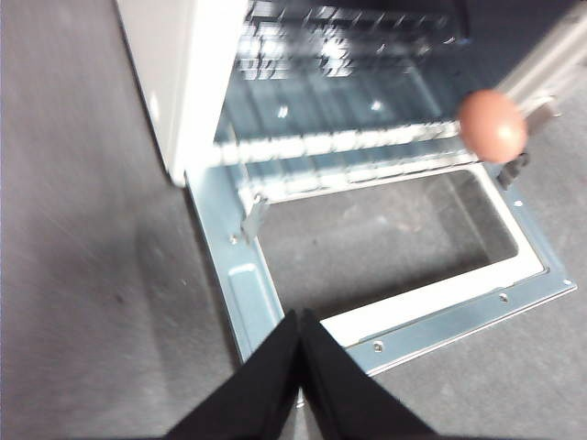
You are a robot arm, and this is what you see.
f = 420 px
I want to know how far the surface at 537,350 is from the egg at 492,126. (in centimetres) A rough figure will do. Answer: Close to 20 centimetres.
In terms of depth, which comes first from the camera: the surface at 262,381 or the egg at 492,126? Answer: The surface at 262,381 is nearer.
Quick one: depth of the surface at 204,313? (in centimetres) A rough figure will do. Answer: Maybe 28 centimetres.
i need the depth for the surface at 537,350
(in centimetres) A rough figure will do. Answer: Approximately 37 centimetres.
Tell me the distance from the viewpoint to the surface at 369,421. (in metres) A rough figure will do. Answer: About 0.07 metres from the camera.
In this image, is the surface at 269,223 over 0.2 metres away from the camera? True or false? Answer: True
